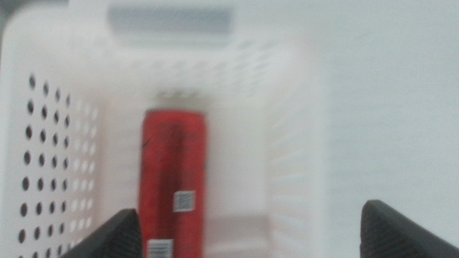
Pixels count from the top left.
What's the straight-line gap from fingertip to the dustbin at column 52, row 155? (Unit: centimeters) Reply in plain English.
The gap is 18.4cm.

What's the depth of the can at column 173, row 196 in this frame? (Unit: centimeters) Reply in plain English.
25.6cm.

What's the horizontal offset of the can at column 173, row 196 from the tool tip in this view? (Unit: centimeters) Reply in plain English.
Estimate: 5.3cm left.

